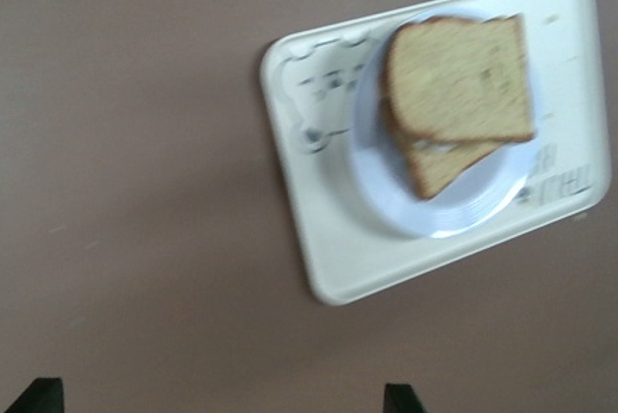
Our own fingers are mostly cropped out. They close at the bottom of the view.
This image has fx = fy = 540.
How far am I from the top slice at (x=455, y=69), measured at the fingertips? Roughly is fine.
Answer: Around 39 cm, I'd say.
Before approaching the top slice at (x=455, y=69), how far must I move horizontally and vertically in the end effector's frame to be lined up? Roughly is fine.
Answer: Go 18 cm right and 15 cm up.
